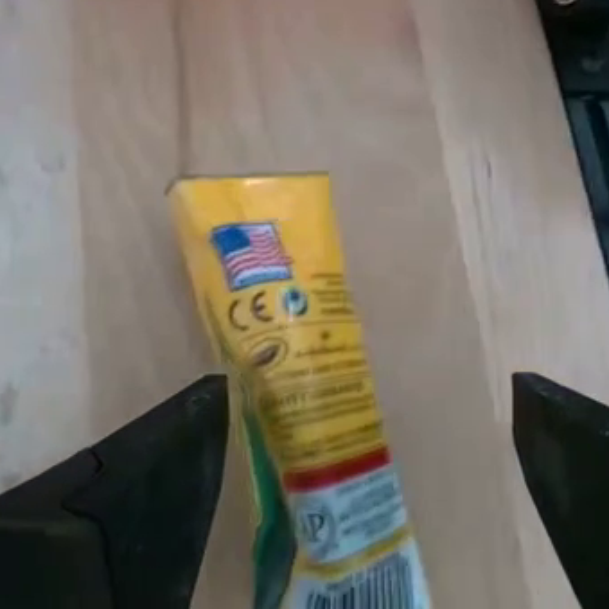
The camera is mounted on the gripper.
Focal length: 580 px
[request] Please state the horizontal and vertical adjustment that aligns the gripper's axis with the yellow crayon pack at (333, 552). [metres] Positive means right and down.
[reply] (-0.006, 0.024)
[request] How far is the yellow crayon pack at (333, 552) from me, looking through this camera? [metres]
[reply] 0.105
